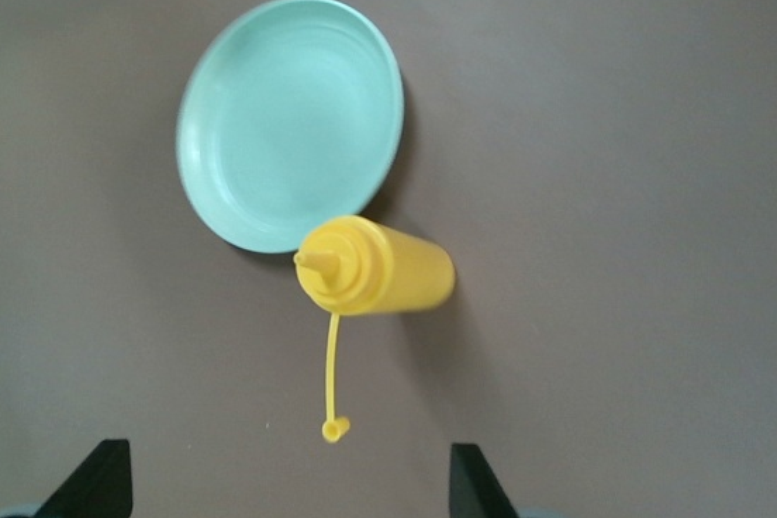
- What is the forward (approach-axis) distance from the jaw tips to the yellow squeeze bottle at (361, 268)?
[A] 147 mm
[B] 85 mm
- B
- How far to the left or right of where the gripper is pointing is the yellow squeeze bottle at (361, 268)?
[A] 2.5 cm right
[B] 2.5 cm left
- A
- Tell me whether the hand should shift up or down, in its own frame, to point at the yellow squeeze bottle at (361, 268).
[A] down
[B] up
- B
